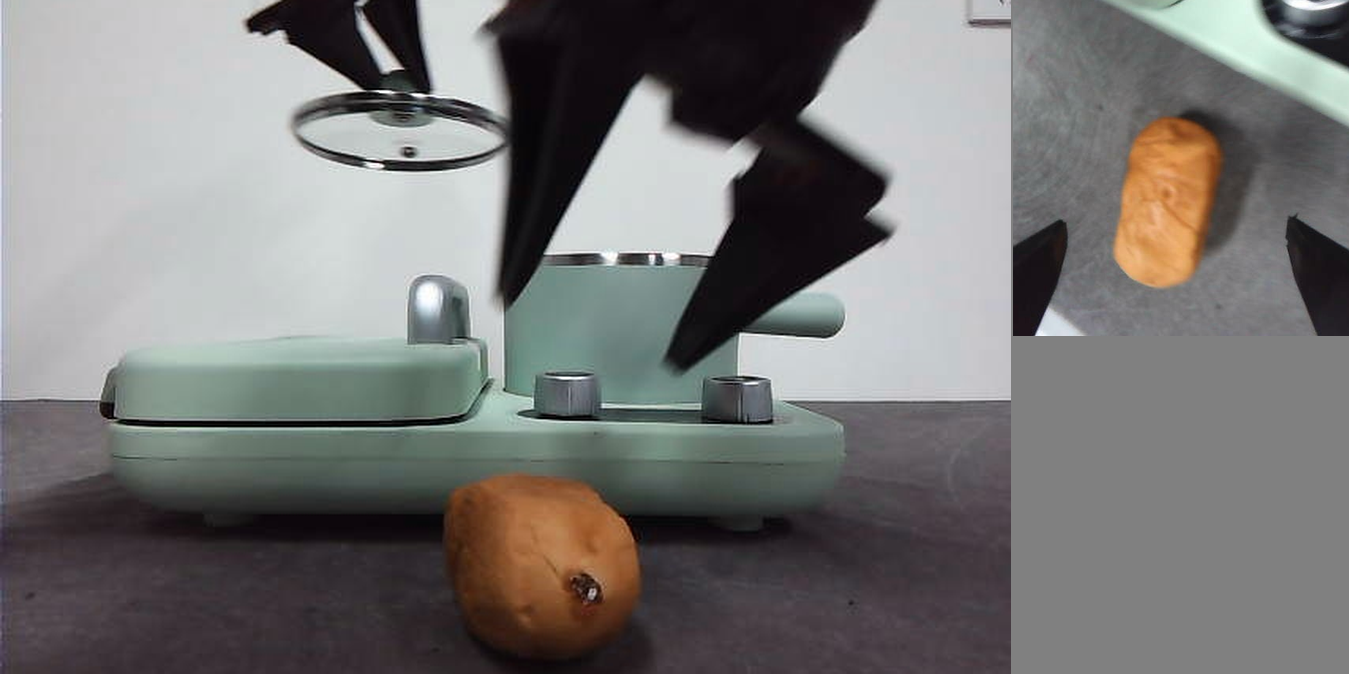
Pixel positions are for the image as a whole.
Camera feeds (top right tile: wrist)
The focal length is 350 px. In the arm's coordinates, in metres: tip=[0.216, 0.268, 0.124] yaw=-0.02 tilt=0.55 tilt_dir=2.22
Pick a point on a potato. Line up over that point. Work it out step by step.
Potato: pixel (1168, 201)
Going straight down, the gripper lands at: (1234, 203)
Offset right in the picture ~ -0.024 m
Offset up in the picture ~ 0.004 m
Picture right, in the arm's axes = (cos(yaw), sin(yaw)) = (cos(-0.02), sin(-0.02)) = (1.000, -0.020)
Picture up, in the arm's axes = (-sin(yaw), cos(yaw)) = (0.020, 1.000)
Move = offset right * picture right + offset up * picture up = -0.024 * (1.000, -0.020) + 0.004 * (0.020, 1.000) = (-0.024, 0.004) m
Goal = tip + move = (0.216, 0.268) + (-0.024, 0.004) = (0.192, 0.272) m
Length of the move = sqrt((-0.024)**2 + 0.004**2) = 0.024 m
Already lined up (within 0.02 m)? 0.024 >= 0.02, so no
